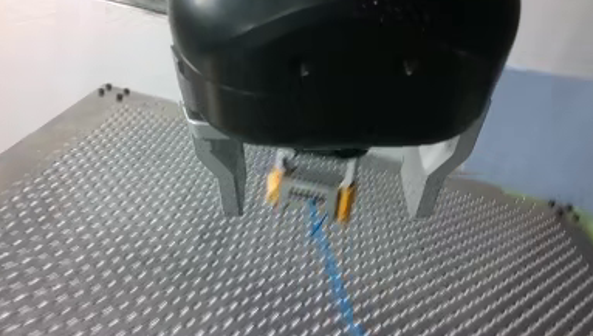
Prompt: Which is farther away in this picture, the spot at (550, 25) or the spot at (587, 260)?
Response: the spot at (550, 25)

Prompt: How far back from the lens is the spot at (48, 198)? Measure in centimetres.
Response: about 50.4 cm

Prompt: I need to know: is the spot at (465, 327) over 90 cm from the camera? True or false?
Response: false

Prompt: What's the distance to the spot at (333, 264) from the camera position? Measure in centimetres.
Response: about 52.5 cm

